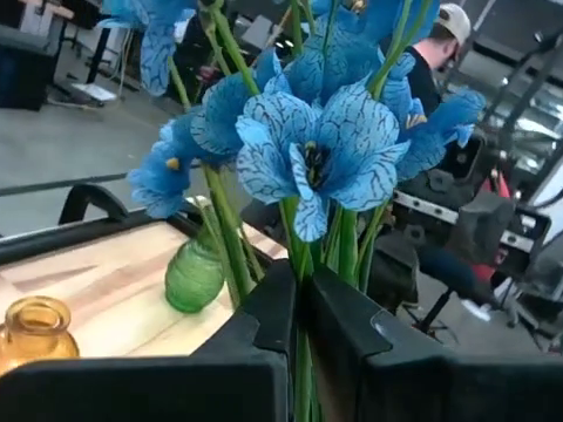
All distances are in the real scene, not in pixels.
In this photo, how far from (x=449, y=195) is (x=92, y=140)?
3.485 metres

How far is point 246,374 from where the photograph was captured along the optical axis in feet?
0.114

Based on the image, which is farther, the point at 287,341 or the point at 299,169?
the point at 299,169

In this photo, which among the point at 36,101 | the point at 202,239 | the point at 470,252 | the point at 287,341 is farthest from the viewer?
the point at 36,101

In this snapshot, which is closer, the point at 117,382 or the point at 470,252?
the point at 117,382

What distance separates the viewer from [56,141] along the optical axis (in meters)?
2.927

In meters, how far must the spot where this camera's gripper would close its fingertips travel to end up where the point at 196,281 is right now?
0.381

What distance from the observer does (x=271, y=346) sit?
6.1cm

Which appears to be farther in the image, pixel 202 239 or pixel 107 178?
pixel 107 178

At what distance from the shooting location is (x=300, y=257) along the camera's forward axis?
0.096 metres

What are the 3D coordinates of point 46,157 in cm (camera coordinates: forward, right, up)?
(260.4, -166.4, 37.8)

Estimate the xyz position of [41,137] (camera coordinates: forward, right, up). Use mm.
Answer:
(2832, -1848, 565)

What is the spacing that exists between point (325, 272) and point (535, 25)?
14.430ft

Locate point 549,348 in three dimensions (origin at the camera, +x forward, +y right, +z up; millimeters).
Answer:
(3821, 2648, -1364)

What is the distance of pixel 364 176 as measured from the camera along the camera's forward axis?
0.091 m

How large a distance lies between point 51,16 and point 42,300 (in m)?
3.932

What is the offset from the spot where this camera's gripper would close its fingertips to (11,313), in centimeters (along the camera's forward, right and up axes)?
(10.3, -16.3, -4.0)

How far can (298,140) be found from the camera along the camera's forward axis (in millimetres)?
91

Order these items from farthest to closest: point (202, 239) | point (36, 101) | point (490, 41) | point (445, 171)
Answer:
point (490, 41), point (36, 101), point (202, 239), point (445, 171)

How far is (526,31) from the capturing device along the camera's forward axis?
349.9 centimetres

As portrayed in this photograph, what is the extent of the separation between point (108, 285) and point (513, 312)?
15.386 feet

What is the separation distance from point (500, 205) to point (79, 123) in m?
3.859

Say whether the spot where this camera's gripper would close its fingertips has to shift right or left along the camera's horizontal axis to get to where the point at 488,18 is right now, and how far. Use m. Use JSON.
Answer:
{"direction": "right", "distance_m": 1.871}

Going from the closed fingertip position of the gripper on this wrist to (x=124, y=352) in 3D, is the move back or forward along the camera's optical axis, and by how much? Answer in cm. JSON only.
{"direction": "forward", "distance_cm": 26.9}

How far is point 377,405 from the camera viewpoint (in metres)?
0.054

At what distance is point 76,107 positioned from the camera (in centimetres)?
379.5
